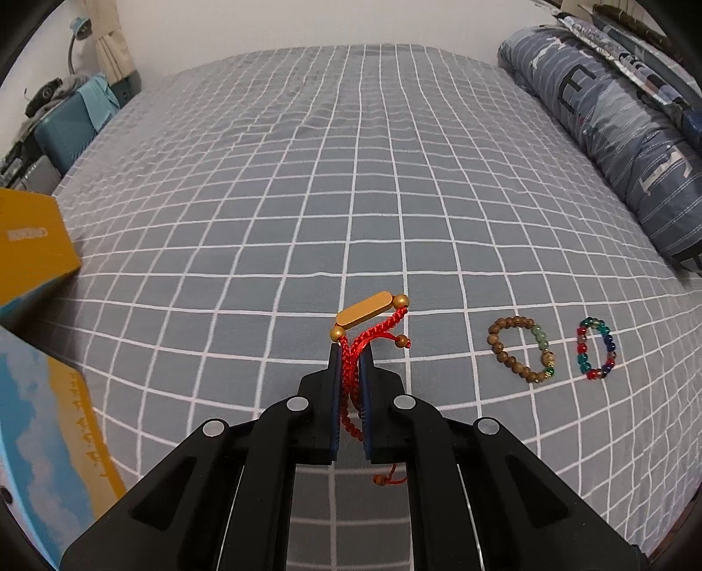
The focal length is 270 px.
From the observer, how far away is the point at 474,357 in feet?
0.580

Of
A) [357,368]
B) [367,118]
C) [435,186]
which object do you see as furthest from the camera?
[367,118]

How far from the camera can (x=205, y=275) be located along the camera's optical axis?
219 mm

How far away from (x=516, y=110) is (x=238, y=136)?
652 mm

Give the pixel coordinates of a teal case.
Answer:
(70, 132)

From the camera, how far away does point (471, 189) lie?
296mm

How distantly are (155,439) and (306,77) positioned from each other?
75.7 cm

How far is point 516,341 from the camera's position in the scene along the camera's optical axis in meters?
0.181

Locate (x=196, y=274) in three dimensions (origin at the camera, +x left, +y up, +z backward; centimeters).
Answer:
(14.1, 1.3, -22.0)

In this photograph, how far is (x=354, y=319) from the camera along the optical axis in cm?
12.6

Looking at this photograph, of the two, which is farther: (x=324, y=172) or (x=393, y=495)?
(x=324, y=172)

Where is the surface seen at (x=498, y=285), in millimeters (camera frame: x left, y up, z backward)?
(-131, 3, -212)

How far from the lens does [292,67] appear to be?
0.557 metres

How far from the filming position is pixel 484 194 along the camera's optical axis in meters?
0.291

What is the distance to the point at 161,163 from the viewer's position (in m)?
0.355

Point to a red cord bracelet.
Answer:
(373, 323)

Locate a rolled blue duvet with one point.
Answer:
[623, 132]

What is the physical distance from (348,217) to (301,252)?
0.202ft

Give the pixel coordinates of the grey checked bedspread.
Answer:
(351, 198)

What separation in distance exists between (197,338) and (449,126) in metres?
0.497

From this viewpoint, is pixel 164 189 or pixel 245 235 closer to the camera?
pixel 245 235

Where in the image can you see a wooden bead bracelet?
[522,349]

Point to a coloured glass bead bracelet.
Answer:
[596, 349]
